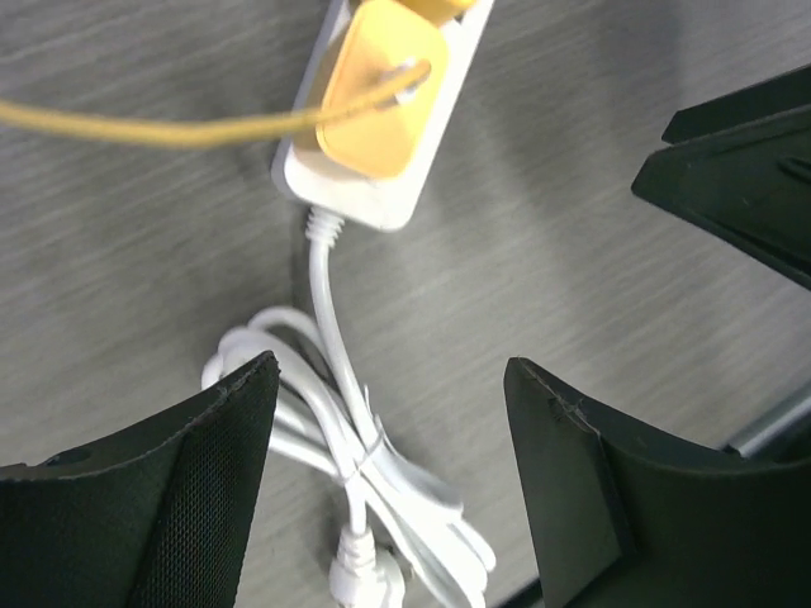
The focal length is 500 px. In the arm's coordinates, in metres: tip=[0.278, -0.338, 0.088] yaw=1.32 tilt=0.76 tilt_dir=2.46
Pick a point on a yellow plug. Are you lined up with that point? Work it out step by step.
Yellow plug: at (387, 38)
Spot straight below the gripper: (335, 319)
Error right in the image ≈ -0.004 m
Error up in the image ≈ 0.089 m
Image right, in the arm's axes = (cos(yaw), sin(yaw)) = (cos(1.32), sin(1.32)) = (0.248, 0.969)
Image up, in the arm's axes = (-sin(yaw), cos(yaw)) = (-0.969, 0.248)
Move = error right * image right + error up * image up = -0.004 * (0.248, 0.969) + 0.089 * (-0.969, 0.248) = (-0.087, 0.018) m
Goal = tip + move = (0.278, -0.338) + (-0.087, 0.018) = (0.191, -0.320) m
Distance to move = sqrt((-0.087)^2 + 0.018^2) = 0.089 m
Lined up (within 0.02 m)? 0.089 >= 0.02, so no
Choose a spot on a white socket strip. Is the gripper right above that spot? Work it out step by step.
White socket strip: at (378, 203)
Spot straight below the gripper: (335, 319)
Error right in the image ≈ 0.008 m
Error up in the image ≈ 0.049 m
Image right, in the arm's axes = (cos(yaw), sin(yaw)) = (cos(1.32), sin(1.32)) = (0.248, 0.969)
Image up, in the arm's axes = (-sin(yaw), cos(yaw)) = (-0.969, 0.248)
Move = error right * image right + error up * image up = 0.008 * (0.248, 0.969) + 0.049 * (-0.969, 0.248) = (-0.045, 0.020) m
Goal = tip + move = (0.278, -0.338) + (-0.045, 0.020) = (0.233, -0.318) m
Distance to move = sqrt((-0.045)^2 + 0.020^2) = 0.049 m
Lined up (within 0.02 m)? 0.049 >= 0.02, so no
